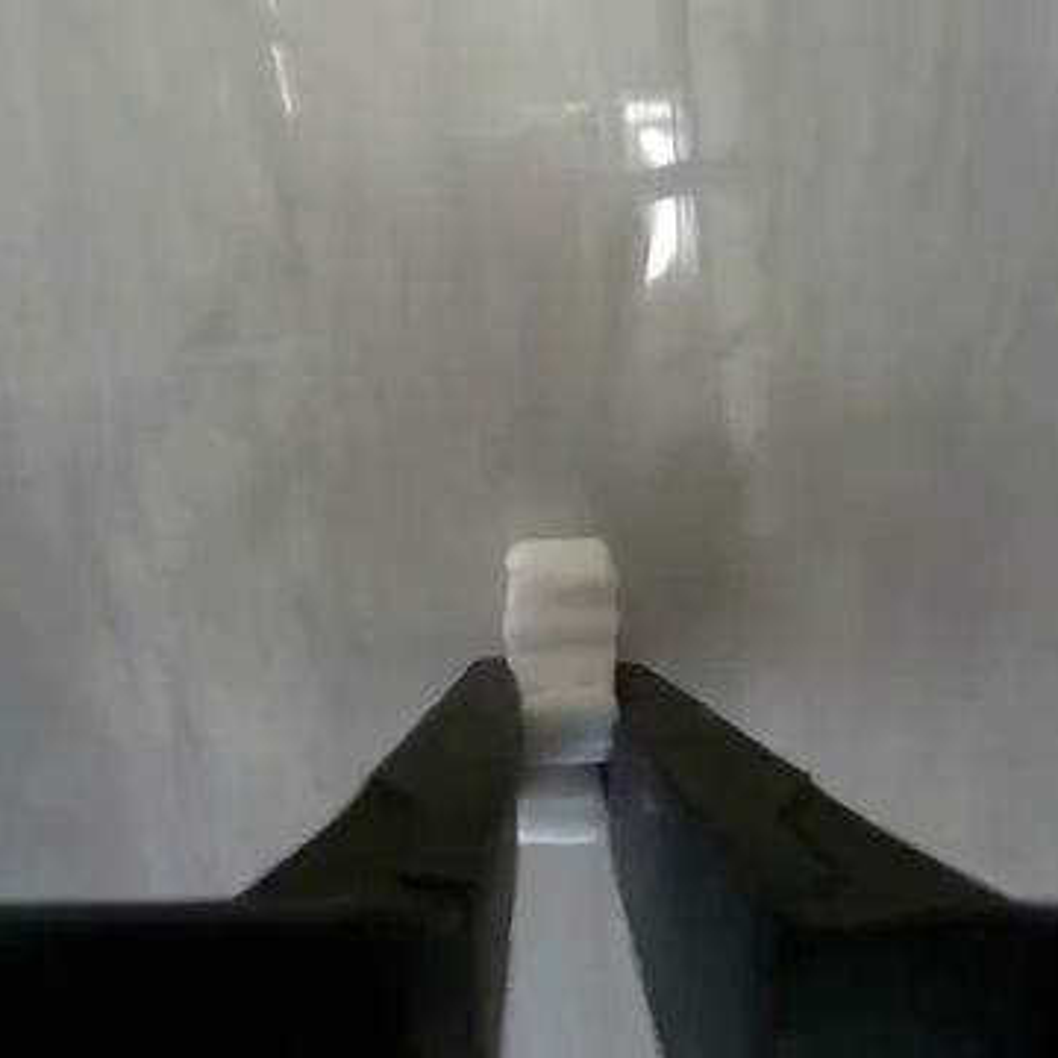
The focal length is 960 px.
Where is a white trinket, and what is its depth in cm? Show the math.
Pixel: (553, 639)
Opposite edges: (561, 539), (561, 844)
Span in the image = 844 - 539 = 305 px
True span ≈ 3.4 cm
Distance from the camera = focal length × true span / span in the image = 960 × 3.4 / 305 = 10.7 cm
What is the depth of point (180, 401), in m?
0.105
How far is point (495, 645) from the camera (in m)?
0.112
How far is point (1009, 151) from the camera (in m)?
0.098
